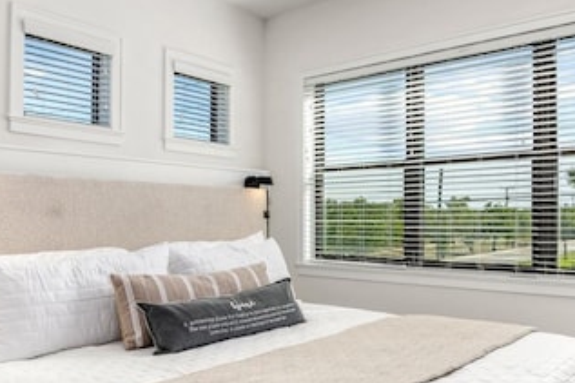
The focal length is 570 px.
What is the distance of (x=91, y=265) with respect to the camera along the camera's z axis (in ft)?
8.14

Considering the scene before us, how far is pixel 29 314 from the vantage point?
218 cm

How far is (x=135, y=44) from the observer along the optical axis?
149 inches

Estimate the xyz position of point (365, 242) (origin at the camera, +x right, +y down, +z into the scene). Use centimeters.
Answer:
(57, 37, 416)

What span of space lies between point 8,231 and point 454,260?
2.59 meters

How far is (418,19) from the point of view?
3836mm

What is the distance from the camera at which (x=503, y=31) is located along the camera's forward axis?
345 centimetres

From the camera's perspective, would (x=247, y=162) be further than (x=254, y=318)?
Yes

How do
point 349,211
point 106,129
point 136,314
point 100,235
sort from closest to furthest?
point 136,314 → point 100,235 → point 106,129 → point 349,211

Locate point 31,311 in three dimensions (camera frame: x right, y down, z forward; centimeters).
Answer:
(-97, 46, 219)

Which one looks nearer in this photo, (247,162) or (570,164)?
(570,164)

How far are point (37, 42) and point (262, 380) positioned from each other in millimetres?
2576

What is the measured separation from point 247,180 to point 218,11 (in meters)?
1.31

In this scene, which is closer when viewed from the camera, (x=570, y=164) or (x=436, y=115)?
(x=570, y=164)

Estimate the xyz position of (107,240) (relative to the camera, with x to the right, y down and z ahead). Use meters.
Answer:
(-0.95, 0.26, 3.05)

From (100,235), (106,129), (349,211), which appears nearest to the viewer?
(100,235)

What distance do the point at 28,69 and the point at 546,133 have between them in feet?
9.87

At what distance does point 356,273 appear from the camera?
13.5ft

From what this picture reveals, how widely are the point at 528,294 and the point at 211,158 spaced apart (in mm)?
2343

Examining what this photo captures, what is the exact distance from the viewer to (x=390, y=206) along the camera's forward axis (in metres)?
4.03

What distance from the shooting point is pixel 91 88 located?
362 cm

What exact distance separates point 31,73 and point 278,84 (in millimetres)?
1909

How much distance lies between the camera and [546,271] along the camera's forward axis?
3285 millimetres
